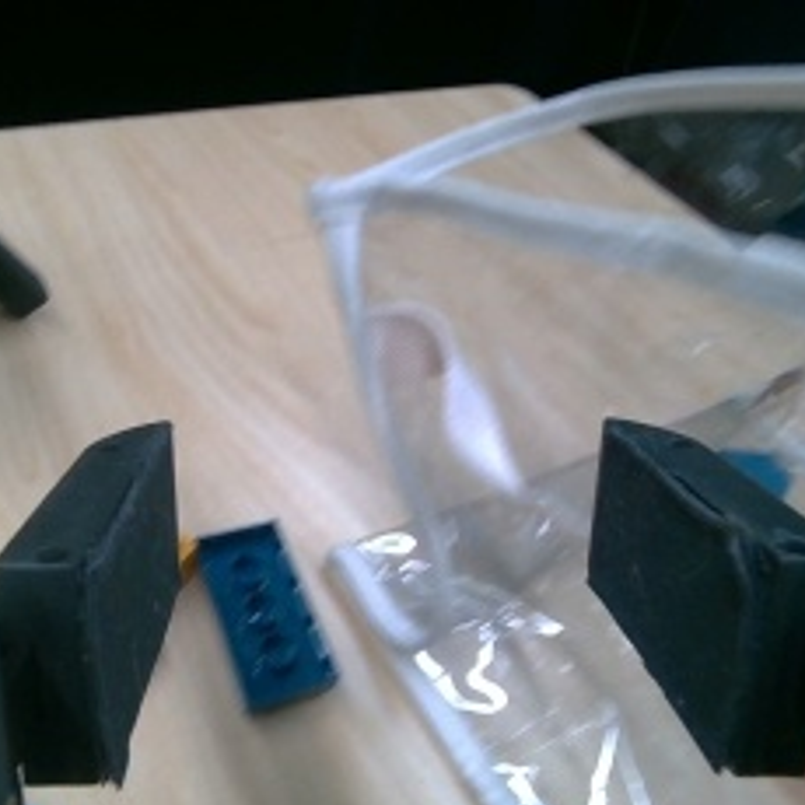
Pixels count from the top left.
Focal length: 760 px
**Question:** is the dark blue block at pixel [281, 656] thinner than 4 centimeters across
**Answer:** yes

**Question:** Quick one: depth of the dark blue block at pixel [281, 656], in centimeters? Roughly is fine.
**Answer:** 25 centimeters

